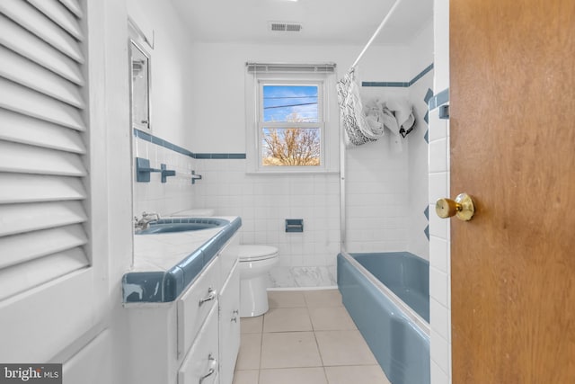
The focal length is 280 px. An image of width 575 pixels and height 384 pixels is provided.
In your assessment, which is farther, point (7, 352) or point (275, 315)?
point (275, 315)

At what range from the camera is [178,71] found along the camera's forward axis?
225 centimetres

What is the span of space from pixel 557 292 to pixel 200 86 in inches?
111

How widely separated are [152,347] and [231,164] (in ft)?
7.40

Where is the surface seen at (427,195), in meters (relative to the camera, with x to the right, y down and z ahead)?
(1.20, 0.03, 2.44)

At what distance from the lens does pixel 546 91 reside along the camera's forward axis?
0.50 m

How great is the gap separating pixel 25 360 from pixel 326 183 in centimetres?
255

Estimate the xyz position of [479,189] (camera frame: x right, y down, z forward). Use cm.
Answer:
(45, -1, 67)

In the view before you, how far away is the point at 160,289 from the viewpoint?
0.56m

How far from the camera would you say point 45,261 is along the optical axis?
1.26 feet

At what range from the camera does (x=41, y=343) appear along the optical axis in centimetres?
36

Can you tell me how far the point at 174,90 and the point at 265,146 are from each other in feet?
3.18

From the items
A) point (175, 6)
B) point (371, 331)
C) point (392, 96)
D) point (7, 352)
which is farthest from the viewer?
point (392, 96)

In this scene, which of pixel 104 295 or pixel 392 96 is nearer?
pixel 104 295

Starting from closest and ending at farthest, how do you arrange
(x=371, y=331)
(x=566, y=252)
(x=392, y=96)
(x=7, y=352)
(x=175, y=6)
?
1. (x=7, y=352)
2. (x=566, y=252)
3. (x=371, y=331)
4. (x=175, y=6)
5. (x=392, y=96)

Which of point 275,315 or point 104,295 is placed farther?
point 275,315

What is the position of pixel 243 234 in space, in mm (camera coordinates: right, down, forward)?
(-417, 404, 2721)

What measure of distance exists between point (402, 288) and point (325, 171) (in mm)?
1283

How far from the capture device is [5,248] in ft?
1.06

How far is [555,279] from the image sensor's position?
0.49 meters

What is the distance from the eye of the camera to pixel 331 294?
2.64 m

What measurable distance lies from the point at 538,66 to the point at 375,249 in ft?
8.00

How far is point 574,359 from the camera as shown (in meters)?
0.46
